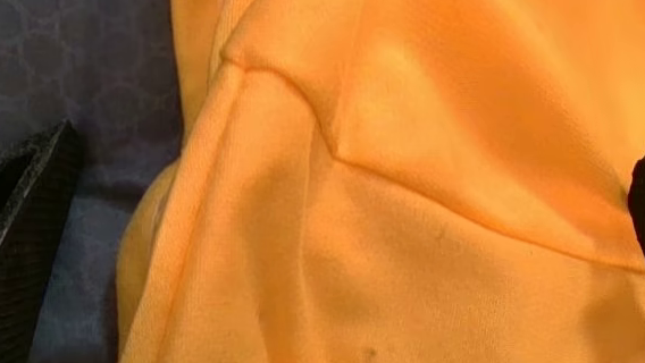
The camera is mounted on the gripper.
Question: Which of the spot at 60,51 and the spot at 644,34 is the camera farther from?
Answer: The spot at 644,34.

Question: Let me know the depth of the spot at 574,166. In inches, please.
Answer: 5.1 inches.

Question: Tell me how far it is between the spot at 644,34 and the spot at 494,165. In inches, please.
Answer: 1.6 inches.

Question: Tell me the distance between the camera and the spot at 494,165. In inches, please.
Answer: 5.0 inches.

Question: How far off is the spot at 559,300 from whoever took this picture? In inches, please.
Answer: 5.2 inches.

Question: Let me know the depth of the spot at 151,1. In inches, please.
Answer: 4.4 inches.

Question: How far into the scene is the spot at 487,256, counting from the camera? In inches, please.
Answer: 5.0 inches.

